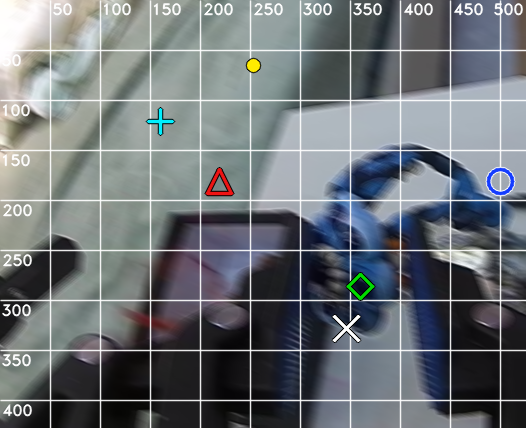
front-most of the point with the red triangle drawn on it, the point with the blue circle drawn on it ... The point with the blue circle drawn on it.
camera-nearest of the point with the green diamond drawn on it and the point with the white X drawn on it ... The point with the green diamond drawn on it.
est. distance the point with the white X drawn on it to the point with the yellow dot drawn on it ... 31.9 centimetres.
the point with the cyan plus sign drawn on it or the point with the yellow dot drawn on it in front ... The point with the yellow dot drawn on it.
